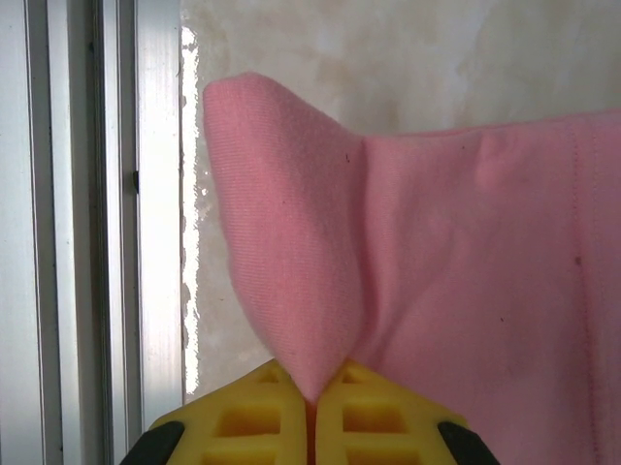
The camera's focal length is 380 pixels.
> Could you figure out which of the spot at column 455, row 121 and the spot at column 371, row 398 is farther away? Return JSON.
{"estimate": "spot at column 455, row 121"}
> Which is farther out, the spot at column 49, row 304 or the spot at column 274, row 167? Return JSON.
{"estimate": "spot at column 49, row 304"}
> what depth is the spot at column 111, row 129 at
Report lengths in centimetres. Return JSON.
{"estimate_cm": 16.6}
